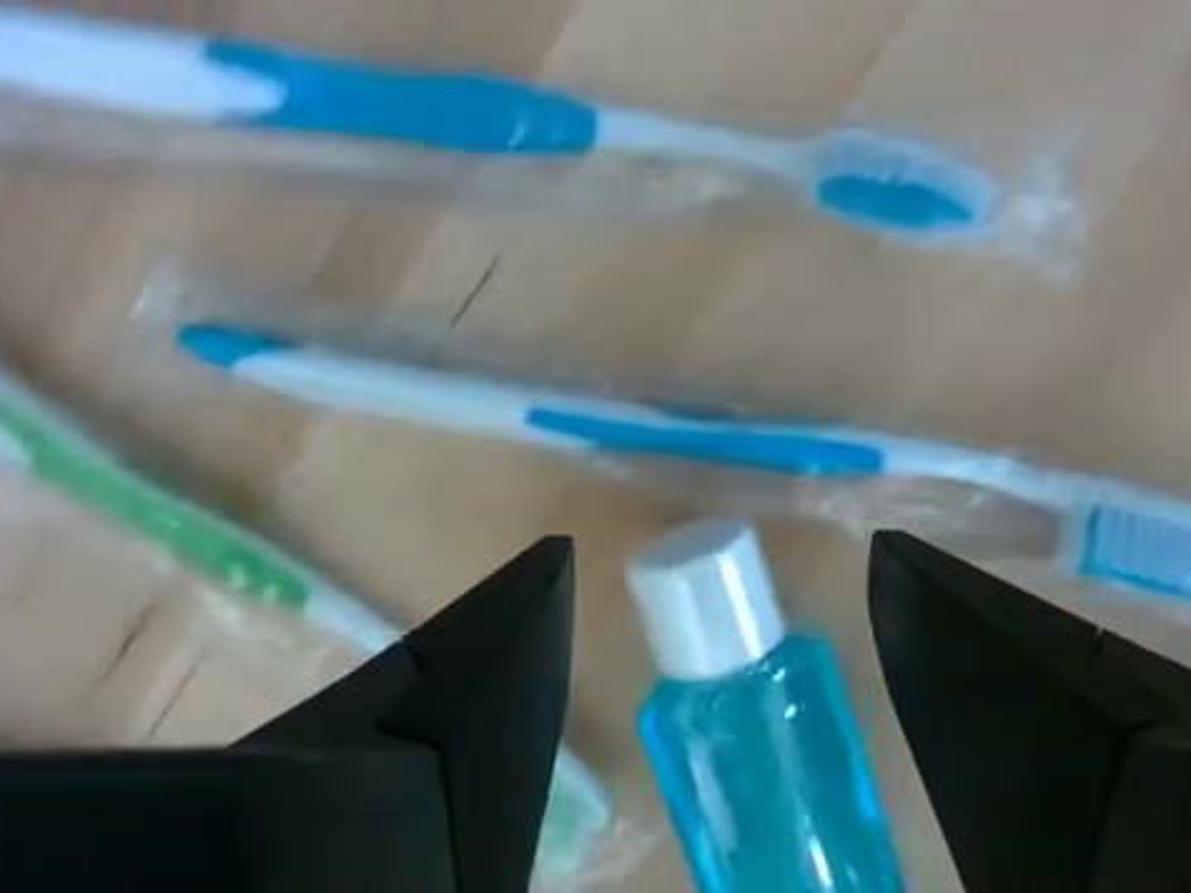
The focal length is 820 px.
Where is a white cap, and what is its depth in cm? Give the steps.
Pixel: (700, 578)
Edges: (643, 619), (767, 579)
Apparent span = sqrt((767 - 643)^2 + (619 - 579)^2) = 130 px
True span: about 2.0 cm
Distance from the camera = focal length * true span / apparent span = 820 * 2.0 / 130 = 12.6 cm
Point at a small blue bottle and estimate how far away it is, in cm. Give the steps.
Pixel: (750, 736)
Edges: (650, 755), (843, 693)
Apparent span = sqrt((843 - 650)^2 + (755 - 693)^2) = 203 px
True span: about 3.3 cm
Distance from the camera = focal length * true span / apparent span = 820 * 3.3 / 203 = 13.3 cm
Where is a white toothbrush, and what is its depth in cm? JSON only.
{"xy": [139, 68], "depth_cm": 12.9}
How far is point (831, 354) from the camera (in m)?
0.14
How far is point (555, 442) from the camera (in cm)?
14.3
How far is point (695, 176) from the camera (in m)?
0.14
